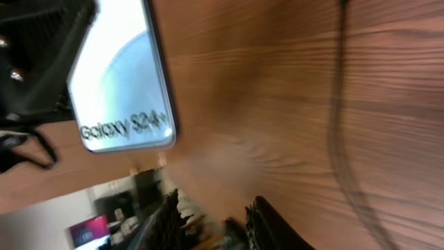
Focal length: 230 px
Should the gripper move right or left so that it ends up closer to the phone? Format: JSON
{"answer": "left"}
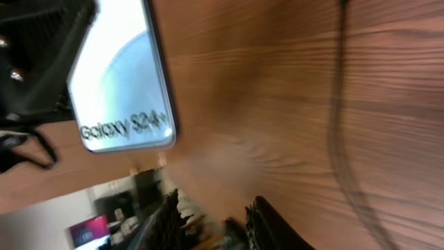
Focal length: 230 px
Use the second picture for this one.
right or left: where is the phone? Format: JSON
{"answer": "left"}
